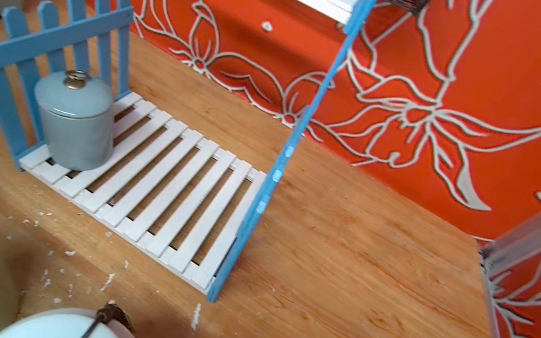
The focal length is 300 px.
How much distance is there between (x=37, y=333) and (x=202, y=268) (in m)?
0.188

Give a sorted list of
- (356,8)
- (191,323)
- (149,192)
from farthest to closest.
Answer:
(149,192), (191,323), (356,8)

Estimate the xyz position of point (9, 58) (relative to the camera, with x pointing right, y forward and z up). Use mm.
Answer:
(-263, 270, 104)

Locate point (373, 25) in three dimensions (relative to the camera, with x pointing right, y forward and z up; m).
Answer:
(0.161, 0.526, 0.215)

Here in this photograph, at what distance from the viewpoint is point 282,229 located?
1.448 ft

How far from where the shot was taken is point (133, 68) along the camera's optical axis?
0.565 meters

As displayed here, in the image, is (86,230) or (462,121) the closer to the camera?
(86,230)

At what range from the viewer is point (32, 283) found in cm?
26.3

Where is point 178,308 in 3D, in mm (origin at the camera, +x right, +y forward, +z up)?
(-102, 308, -144)

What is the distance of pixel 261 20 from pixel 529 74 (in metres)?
0.419

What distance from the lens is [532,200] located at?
572mm

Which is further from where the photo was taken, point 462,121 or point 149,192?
point 462,121

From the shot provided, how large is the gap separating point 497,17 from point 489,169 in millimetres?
228

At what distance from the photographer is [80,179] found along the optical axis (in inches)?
13.44

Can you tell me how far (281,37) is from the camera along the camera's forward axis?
586 millimetres

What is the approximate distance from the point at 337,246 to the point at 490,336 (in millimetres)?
245

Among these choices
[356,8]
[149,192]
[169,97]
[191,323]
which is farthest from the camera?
[169,97]

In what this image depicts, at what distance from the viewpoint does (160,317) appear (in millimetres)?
294

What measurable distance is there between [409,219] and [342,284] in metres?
0.227

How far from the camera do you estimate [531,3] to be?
0.454 metres

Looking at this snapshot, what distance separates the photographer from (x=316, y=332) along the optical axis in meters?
0.357

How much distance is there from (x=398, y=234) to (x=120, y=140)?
0.476 metres

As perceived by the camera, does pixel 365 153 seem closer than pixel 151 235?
No
